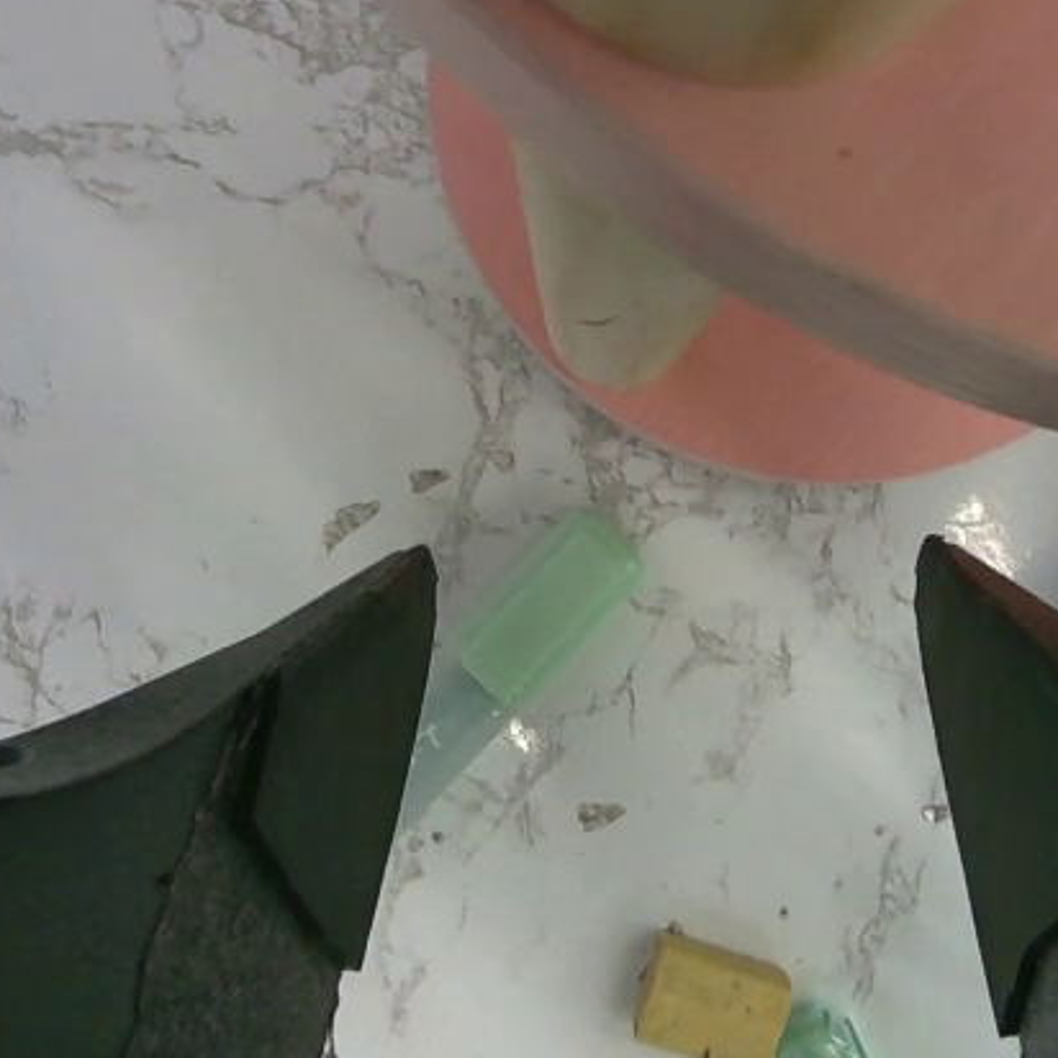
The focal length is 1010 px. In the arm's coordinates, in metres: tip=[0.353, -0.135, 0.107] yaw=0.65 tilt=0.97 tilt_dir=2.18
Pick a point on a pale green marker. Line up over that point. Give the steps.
Pale green marker: pixel (579, 571)
Where the gripper would land: (653, 558)
Offset right in the picture ≈ -0.017 m
Offset up in the picture ≈ -0.002 m
Picture right, in the arm's axes = (cos(yaw), sin(yaw)) = (cos(0.65), sin(0.65)) = (0.796, 0.605)
Picture up, in the arm's axes = (-sin(yaw), cos(yaw)) = (-0.605, 0.796)
Move = offset right × picture right + offset up × picture up = -0.017 × (0.796, 0.605) + (-0.002) × (-0.605, 0.796) = (-0.012, -0.012) m
New position = tip + move = (0.353, -0.135) + (-0.012, -0.012) = (0.341, -0.147) m
Distance to move = √((-0.012)² + (-0.012)²) = 0.017 m
Lined up already (within 0.02 m)? 0.017 < 0.02, so yes
